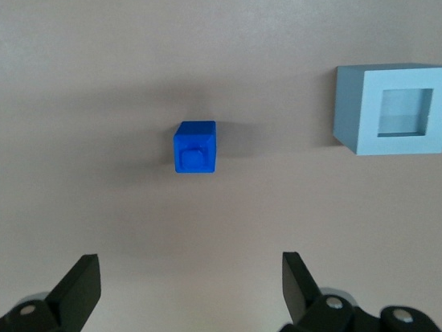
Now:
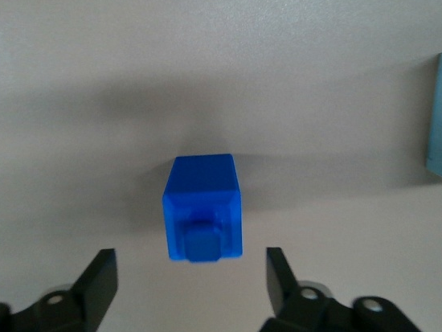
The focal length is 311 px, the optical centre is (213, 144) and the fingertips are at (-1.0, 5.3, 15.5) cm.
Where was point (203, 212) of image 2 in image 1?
[194, 144]
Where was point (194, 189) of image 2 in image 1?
[190, 134]
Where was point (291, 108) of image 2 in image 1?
[250, 95]
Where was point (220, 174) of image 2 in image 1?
[206, 129]
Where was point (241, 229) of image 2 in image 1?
[215, 158]
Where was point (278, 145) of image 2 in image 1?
[242, 116]
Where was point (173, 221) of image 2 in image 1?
[178, 149]
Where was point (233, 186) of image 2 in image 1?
[211, 133]
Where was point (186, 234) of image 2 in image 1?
[184, 155]
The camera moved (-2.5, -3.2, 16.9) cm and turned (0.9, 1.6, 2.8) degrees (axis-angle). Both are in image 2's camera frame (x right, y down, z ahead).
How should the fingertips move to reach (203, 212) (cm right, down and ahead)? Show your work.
Same point in image 1: (194, 144)
Lens distortion: small
Corrected for the turn = (194, 144) rotated by (-0.9, -1.6, -2.8) degrees = (185, 150)
Parallax in y = 150 - 212 = -62 px
Pixels from centre = 150 - 144 = 6 px
Depth = (focal length × move down - pixels from centre × move ahead) / parallax = (311 × (-3.2) - 6 × 16.9) / (-62) = (-995.2 - 101.4) / (-62) = -1096.6 / (-62) = 17.7 cm
Right of the camera = (x - centre x) × depth / focal length = (203 - 213) × 17.7 / 311 = -0.6 cm
Down from the camera = (y - centre y) × depth / focal length = (212 - 144) × 17.7 / 311 = 3.9 cm
From the fingertips = (right, down, depth) - fingertips = (-0.6, 3.9, 17.7) - (-1.0, 5.3, 15.5) = (0.4, -1.4, 2.2) cm
Between the fingers? no
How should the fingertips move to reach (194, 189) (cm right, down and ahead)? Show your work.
Same point in image 1: (190, 134)
Lens distortion: small
Corrected for the turn = (190, 134) rotated by (-0.9, -1.6, -2.8) degrees = (181, 140)
Parallax in y = 140 - 189 = -49 px
Pixels from centre = 140 - 144 = -4 px
Depth = (focal length × move down - pixels from centre × move ahead) / parallax = (311 × (-3.2) - (-4) × 16.9) / (-49) = (-995.2 - (-67.6)) / (-49) = -927.6 / (-49) = 18.9 cm
Right of the camera = (x - centre x) × depth / focal length = (194 - 213) × 18.9 / 311 = -1.2 cm
Down from the camera = (y - centre y) × depth / focal length = (189 - 144) × 18.9 / 311 = 2.7 cm
From the fingertips = (right, down, depth) - fingertips = (-1.2, 2.7, 18.9) - (-1.0, 5.3, 15.5) = (-0.2, -2.6, 3.4) cm
Between the fingers? no
